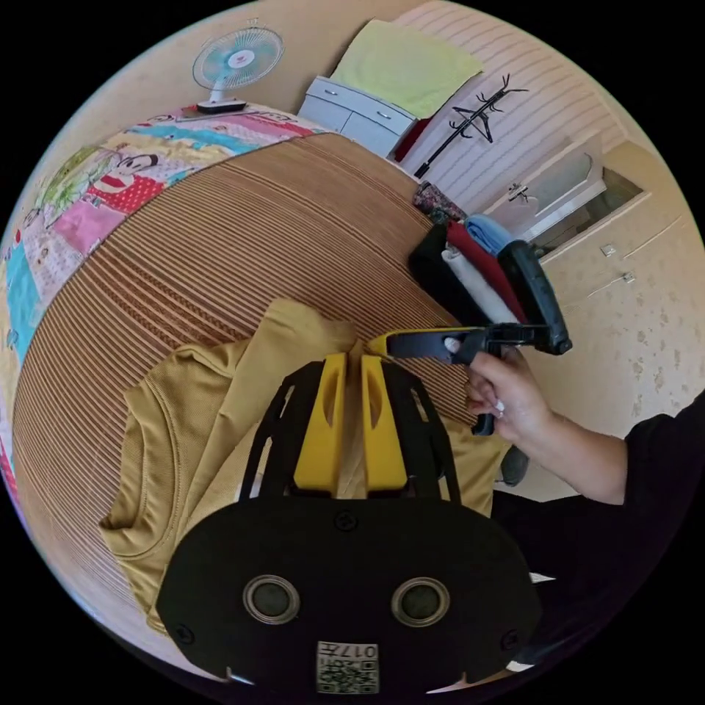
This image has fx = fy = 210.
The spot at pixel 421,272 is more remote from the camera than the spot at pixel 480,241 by eight centimetres.
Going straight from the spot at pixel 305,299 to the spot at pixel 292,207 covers twenty centimetres.
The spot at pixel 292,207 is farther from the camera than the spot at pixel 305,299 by four centimetres.
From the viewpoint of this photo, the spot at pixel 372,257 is thirty-five centimetres away.
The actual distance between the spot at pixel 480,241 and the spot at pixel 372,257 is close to twenty centimetres.
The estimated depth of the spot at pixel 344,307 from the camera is twenty-eight centimetres.
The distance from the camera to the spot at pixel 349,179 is forty-one centimetres.
